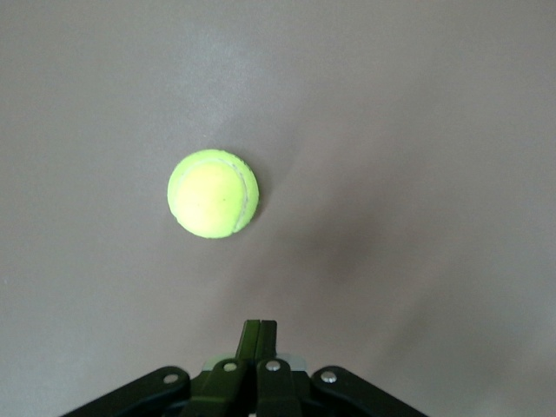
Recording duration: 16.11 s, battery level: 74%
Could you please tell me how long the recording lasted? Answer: 16.11 s
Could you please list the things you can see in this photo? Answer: tennis ball, black gripper
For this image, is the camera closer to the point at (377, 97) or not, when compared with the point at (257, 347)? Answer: no
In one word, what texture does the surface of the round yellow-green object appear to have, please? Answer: fuzzy
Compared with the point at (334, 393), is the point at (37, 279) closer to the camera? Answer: no
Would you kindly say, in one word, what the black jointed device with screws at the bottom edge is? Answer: gripper
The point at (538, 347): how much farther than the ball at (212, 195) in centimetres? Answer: 9.5 cm
